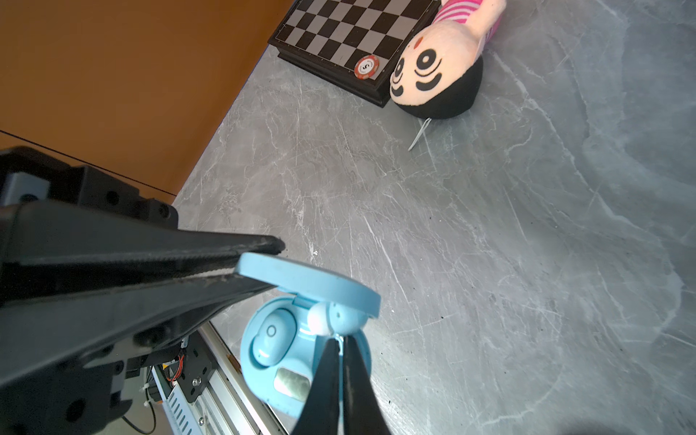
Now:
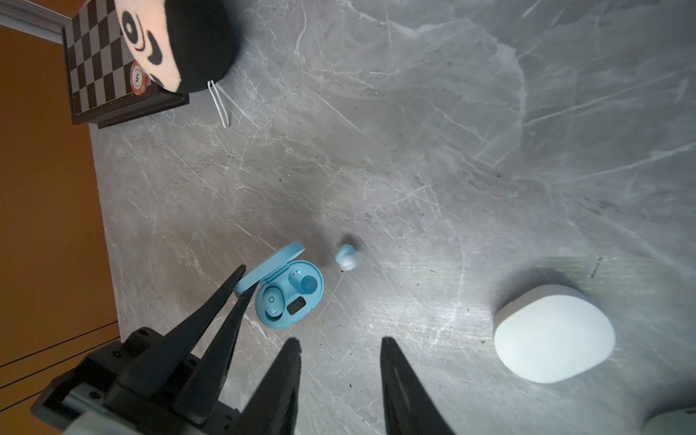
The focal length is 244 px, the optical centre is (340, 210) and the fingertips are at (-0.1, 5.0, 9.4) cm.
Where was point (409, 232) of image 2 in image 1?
[521, 333]
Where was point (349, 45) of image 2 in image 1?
[554, 182]
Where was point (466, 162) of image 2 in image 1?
[600, 323]
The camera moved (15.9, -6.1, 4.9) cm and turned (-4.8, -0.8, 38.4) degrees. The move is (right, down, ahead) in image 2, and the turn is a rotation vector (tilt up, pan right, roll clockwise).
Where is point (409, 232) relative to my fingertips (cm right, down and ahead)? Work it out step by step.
Match in image 1: (521, 333)
Lens distortion: small
With the camera's turn undone = (521, 333) rotated by (4.8, 0.8, -38.4) degrees = (554, 174)
Disparity in x = 554 − 409 = 145 px
Pixels from centre = 554 − 340 = 214 px
Depth = (focal length × move right − pixels from centre × move ahead) / disparity = (244 × 15.9 − 214 × 4.9) / 145 = (3879.6 − 1048.6) / 145 = 2831 / 145 = 19.5 cm
Right of the camera = (x − centre x) × depth / focal length = (409 − 340) × 19.5 / 244 = 5.5 cm
Down from the camera = (y − centre y) × depth / focal length = (232 − 210) × 19.5 / 244 = 1.8 cm
Offset = (right, down, depth) − fingertips = (5.5, 1.8, 19.5) − (-0.1, 5.0, 9.4) = (5.6, -3.2, 10.1) cm
Would the fingertips close on that exact spot? no
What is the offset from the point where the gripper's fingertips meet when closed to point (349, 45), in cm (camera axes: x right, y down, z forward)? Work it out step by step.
Match in image 1: (554, 182)
Lens distortion: small
With the camera's turn undone = (554, 182) rotated by (4.8, 0.8, -38.4) degrees = (494, 27)
Disparity in x = 494 − 349 = 145 px
Pixels from centre = 494 − 340 = 154 px
Depth = (focal length × move right − pixels from centre × move ahead) / disparity = (244 × 15.9 − 154 × 4.9) / 145 = (3879.6 − 754.6) / 145 = 3125 / 145 = 21.6 cm
Right of the camera ≈ 0.8 cm
Down from the camera ≈ -13.7 cm
Offset = (right, down, depth) − fingertips = (0.8, -13.7, 21.6) − (-0.1, 5.0, 9.4) = (0.9, -18.7, 12.2) cm
Would the fingertips close on that exact spot? no
